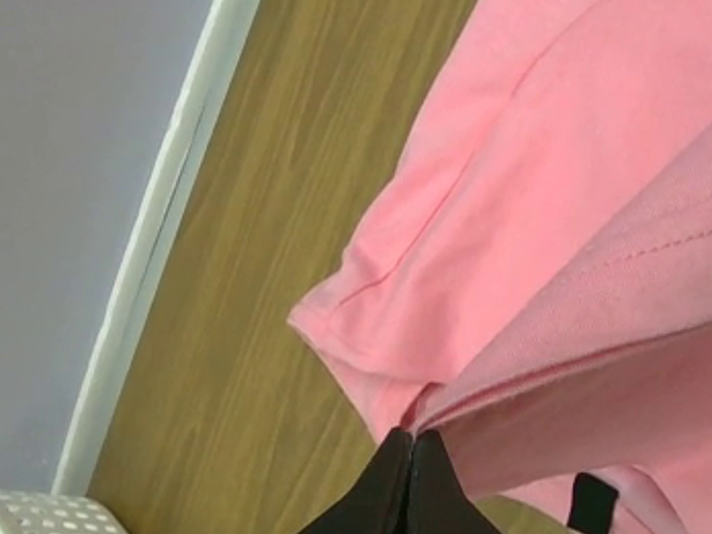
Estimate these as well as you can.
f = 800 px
[request] Checking: how far is the point at (283, 115) from my camera right now? Give it in centimeters. Return JSON.
[reply] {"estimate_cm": 41.5}
[request] Taking the point at (522, 283) as the closer one, how much farther is the point at (17, 256)? Give it in centimeters. Return JSON.
[reply] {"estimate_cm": 17.3}
[request] From this vantage point, how far off is the point at (142, 64)? Give it in centimeters. Return JSON.
[reply] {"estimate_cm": 46.7}
[request] I want to know how far the point at (195, 27) is from the camera. Give it in centimeters. Return JSON.
[reply] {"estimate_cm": 47.6}
[request] In the actual world, the point at (142, 64) is how far from the point at (283, 115)? Give it in centimeters. Return JSON.
[reply] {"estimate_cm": 10.2}
[request] I'd like the distance from the camera to the point at (661, 127). Give it in centimeters. Return JSON.
[reply] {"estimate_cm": 26.7}
